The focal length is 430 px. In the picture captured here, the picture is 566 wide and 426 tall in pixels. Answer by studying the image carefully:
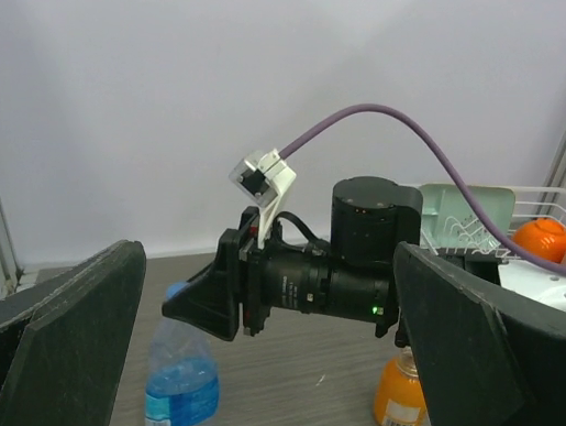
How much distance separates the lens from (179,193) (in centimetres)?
81.3

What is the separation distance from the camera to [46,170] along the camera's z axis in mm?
726

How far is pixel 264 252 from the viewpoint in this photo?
356 millimetres

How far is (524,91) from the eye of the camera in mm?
899

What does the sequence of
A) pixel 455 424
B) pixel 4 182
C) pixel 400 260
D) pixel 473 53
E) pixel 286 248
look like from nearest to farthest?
pixel 455 424 → pixel 400 260 → pixel 286 248 → pixel 4 182 → pixel 473 53

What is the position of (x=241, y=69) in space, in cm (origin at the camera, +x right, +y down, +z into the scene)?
(-7.1, -24.4, 72.8)

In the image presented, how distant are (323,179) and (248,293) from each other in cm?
54.8

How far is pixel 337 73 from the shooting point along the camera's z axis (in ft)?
2.541

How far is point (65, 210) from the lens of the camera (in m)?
0.770

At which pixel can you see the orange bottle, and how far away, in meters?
(401, 393), 0.516 meters

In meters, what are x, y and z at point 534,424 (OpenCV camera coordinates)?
(0.042, 0.035, 0.073)

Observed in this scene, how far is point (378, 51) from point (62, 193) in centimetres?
62.1

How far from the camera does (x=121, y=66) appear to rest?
0.677m

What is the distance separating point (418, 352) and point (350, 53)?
72.1cm

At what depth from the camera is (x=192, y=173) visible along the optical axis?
79.9cm

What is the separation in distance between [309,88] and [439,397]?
0.718 m

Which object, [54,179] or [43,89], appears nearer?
[43,89]

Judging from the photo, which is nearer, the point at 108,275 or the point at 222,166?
the point at 108,275
